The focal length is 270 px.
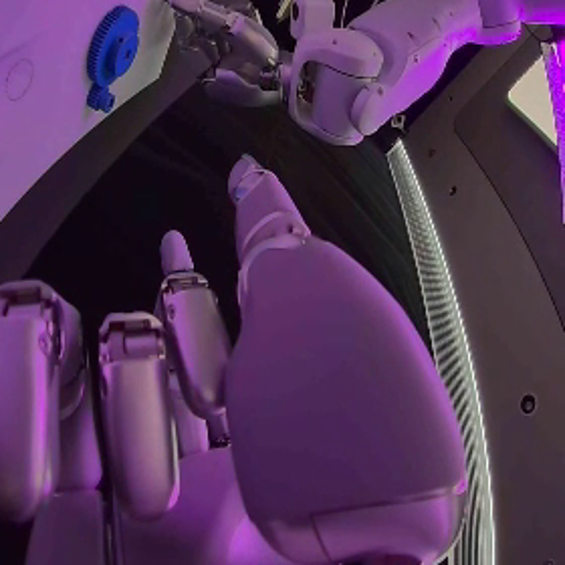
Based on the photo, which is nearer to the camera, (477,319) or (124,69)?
(124,69)

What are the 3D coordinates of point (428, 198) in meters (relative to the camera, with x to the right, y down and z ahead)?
(1.231, -0.555, 2.080)

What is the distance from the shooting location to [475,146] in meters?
1.804

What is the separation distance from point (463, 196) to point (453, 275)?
21.02 inches

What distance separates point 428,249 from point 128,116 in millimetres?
2067

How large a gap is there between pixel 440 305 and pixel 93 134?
6.229 ft

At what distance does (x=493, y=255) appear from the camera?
1435 millimetres

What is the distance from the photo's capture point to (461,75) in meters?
2.147

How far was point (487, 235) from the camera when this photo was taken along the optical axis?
1.516m

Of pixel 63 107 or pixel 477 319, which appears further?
pixel 477 319

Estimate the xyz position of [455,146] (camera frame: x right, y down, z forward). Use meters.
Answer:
(1.499, -0.924, 1.998)

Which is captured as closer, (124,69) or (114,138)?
(124,69)

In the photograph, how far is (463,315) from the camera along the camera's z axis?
4.868 feet

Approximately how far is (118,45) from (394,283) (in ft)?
5.467

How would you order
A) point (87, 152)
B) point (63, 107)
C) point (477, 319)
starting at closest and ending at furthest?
point (63, 107)
point (87, 152)
point (477, 319)

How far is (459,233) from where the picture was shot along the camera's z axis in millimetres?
1718

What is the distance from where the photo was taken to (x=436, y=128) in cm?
226.4

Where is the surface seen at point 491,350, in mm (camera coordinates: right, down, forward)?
(1165, 291, 1261)

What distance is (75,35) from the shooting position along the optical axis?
12.4 cm

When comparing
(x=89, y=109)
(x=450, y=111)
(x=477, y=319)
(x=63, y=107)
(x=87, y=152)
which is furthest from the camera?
(x=450, y=111)

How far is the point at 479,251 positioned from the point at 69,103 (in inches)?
78.94

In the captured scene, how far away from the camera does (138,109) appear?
1.077 ft

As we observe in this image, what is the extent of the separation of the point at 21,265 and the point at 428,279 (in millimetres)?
2071
